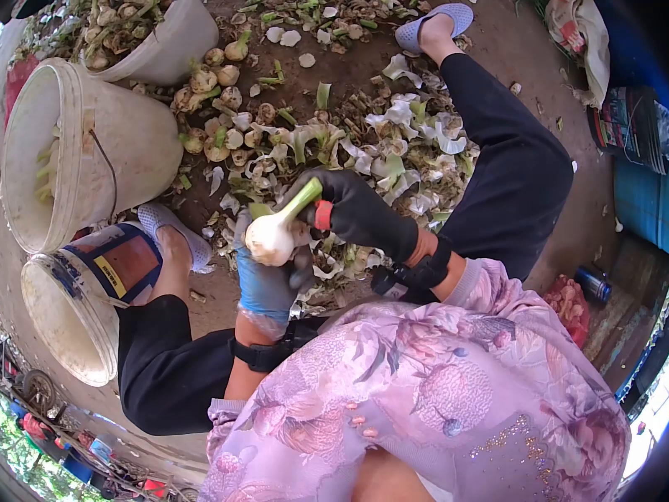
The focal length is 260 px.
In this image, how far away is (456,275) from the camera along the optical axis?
25.4 centimetres

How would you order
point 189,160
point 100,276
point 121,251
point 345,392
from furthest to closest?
point 189,160 → point 121,251 → point 100,276 → point 345,392

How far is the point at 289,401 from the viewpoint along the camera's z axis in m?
0.201

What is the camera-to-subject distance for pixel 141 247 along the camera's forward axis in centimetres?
47.5

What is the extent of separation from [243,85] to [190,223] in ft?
1.172

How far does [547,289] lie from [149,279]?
126.5 cm

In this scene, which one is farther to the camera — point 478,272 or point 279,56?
point 279,56

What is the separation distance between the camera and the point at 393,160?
478 millimetres

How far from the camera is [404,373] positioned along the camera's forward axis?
0.190m

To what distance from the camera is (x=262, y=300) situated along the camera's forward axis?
10.22 inches

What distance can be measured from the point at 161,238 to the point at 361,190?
1.604 ft

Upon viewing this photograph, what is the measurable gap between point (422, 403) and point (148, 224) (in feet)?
2.140

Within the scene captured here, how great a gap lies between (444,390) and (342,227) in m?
0.166

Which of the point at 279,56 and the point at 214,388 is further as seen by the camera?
the point at 279,56

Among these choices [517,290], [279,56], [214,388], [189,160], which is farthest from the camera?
[189,160]

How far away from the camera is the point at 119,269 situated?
0.380 m

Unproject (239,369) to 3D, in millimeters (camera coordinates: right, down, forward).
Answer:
(-116, 147, 279)

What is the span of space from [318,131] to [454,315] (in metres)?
0.425

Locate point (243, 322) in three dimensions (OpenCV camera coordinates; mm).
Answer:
(-102, 82, 269)

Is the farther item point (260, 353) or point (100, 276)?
point (100, 276)

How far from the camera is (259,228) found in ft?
0.796

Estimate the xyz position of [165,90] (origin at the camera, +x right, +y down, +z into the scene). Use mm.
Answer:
(-396, -390, 425)

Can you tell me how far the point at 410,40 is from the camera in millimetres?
396
